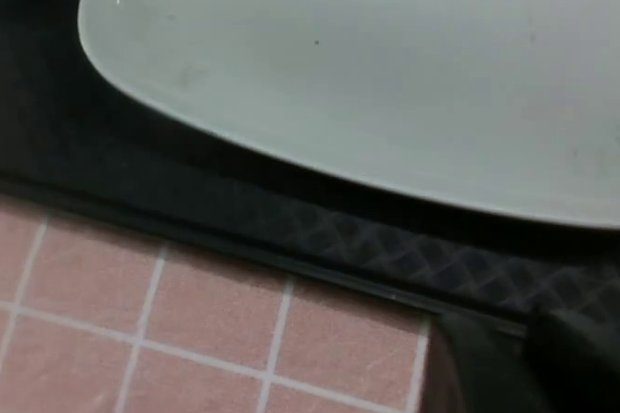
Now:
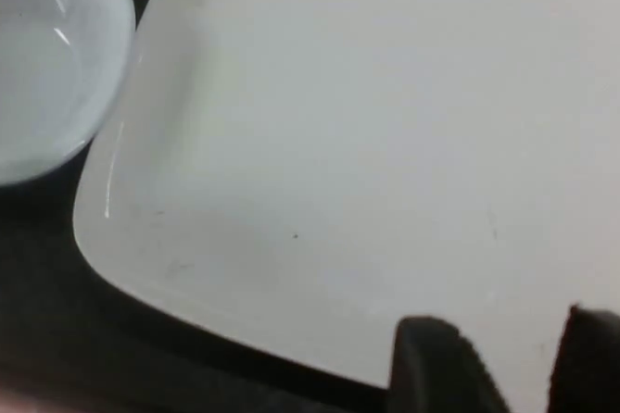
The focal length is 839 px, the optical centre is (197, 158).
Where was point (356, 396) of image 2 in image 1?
[378, 205]
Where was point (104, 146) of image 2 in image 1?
out of view
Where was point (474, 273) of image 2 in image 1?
[506, 80]
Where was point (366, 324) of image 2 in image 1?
[389, 132]
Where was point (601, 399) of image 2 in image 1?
on the gripper
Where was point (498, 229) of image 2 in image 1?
[535, 33]
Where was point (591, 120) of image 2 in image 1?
out of view
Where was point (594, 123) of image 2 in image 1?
out of view
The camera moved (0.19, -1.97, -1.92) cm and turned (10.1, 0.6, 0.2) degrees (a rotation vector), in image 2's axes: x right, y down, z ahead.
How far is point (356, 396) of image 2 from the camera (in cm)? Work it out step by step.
Same point in image 1: (378, 205)
Lens distortion: small
Corrected for the turn = (378, 205) rotated by (-10.1, -0.6, -0.2) degrees = (374, 356)
Disparity in y = 356 − 396 = -40 px
Pixels from centre = 356 − 158 = 198 px
Depth = (focal length × move down − pixels from centre × move ahead) / disparity = (839 × (-1.97) − 198 × (-1.92)) / (-40) = (-1652.83 − (-380.16)) / (-40) = -1272.67 / (-40) = 31.8 cm
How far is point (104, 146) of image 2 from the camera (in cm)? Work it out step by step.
Same point in image 1: out of view, so can't triangulate
Depth ≈ 36.6 cm
